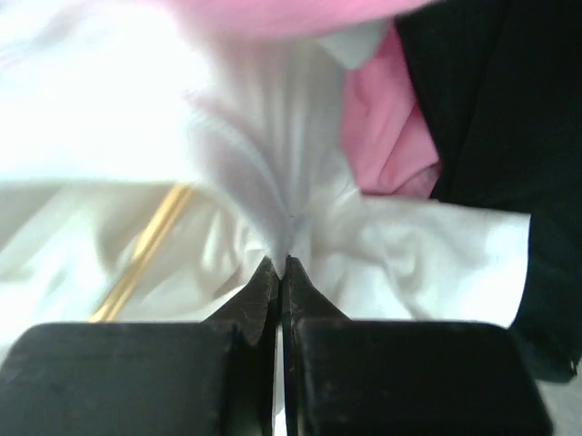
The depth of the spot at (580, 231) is 17.2cm.
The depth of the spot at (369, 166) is 24.1cm.
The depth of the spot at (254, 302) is 9.3cm.
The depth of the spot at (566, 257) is 17.5cm.
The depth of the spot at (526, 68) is 15.5cm.
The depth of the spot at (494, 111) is 17.2cm.
